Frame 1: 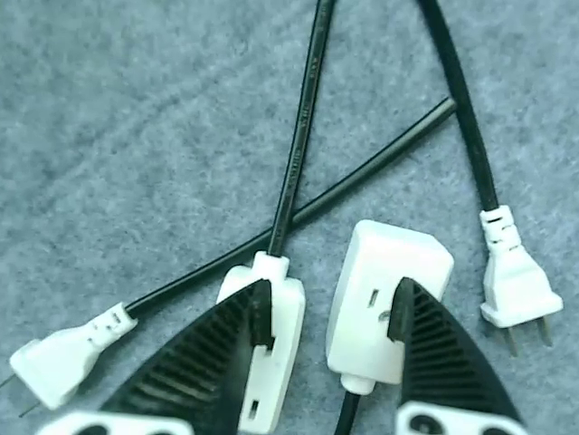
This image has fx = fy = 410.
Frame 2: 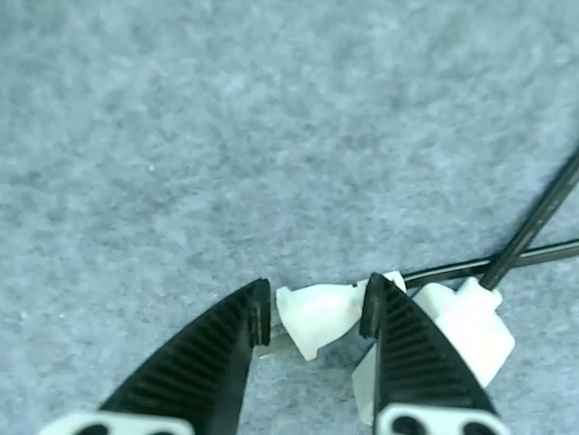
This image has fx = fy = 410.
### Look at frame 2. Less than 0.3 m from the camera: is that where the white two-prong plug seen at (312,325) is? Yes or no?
Yes

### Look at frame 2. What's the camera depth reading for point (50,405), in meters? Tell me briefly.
The depth is 0.19 m.

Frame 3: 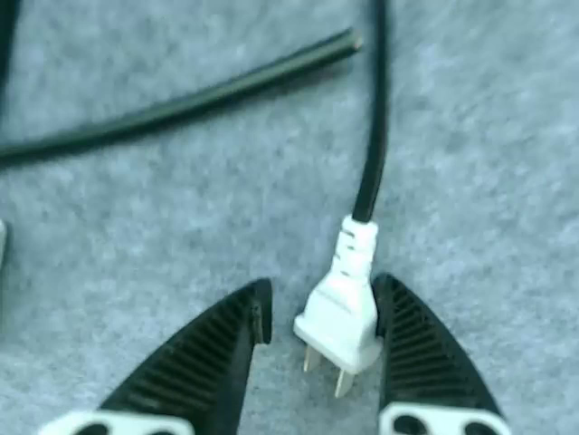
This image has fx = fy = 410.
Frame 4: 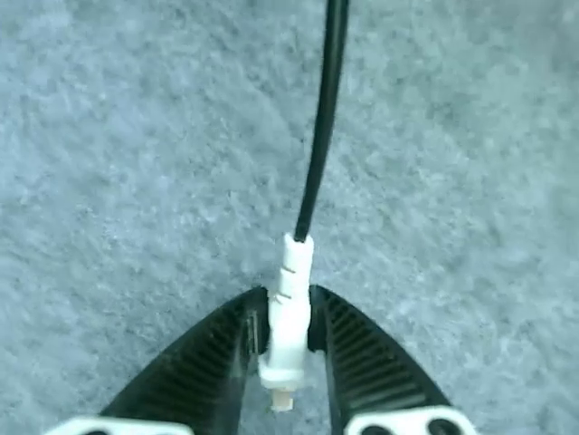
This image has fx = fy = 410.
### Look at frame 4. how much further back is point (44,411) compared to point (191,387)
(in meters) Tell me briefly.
Close to 0.08 m.

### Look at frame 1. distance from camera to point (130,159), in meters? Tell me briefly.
Its depth is about 0.16 m.

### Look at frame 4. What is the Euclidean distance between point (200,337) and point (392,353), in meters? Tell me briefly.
Approximately 0.05 m.

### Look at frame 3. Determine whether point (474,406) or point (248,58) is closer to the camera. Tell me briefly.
Point (474,406) is nearer the lens.

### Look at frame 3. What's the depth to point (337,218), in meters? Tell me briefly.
About 0.15 m.

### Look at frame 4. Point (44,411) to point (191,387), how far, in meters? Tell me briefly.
It's about 0.12 m.

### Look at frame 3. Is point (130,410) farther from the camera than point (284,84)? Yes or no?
No

